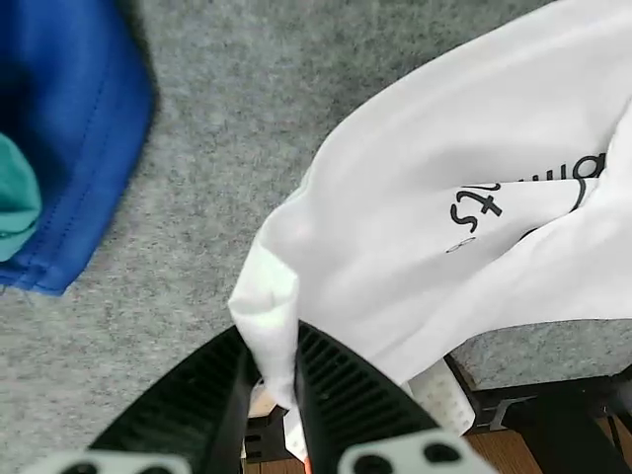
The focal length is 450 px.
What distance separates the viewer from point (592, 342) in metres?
0.266

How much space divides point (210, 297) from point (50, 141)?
0.094 metres

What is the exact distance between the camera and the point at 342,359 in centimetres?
10.8

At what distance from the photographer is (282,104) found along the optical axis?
0.155 meters

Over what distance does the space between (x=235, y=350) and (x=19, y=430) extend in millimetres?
212

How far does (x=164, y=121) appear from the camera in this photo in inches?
6.05

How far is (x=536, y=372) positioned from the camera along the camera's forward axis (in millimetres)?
278

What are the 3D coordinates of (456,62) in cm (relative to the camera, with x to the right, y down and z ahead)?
(4.8, -5.4, 14.2)

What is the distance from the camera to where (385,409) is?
89 millimetres

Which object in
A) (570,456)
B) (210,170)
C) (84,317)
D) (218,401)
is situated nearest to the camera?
(218,401)

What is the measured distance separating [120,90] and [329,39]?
2.60 inches

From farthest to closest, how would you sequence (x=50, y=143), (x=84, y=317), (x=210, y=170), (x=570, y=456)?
(x=570, y=456), (x=84, y=317), (x=210, y=170), (x=50, y=143)

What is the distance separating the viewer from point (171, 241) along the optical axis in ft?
0.602

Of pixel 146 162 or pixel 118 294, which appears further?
pixel 118 294

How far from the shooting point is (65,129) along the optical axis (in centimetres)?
13.5

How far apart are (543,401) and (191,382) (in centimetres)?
26.7

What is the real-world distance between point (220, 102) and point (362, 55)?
0.163 feet

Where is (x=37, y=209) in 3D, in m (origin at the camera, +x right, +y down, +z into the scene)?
(-0.076, -0.007, 0.128)

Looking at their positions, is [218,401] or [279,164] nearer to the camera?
[218,401]

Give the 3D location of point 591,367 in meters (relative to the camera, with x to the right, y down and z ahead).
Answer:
(0.179, 0.084, 0.282)

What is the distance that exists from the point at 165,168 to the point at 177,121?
0.019m

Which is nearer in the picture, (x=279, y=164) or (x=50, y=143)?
(x=50, y=143)

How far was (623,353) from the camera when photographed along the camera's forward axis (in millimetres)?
276
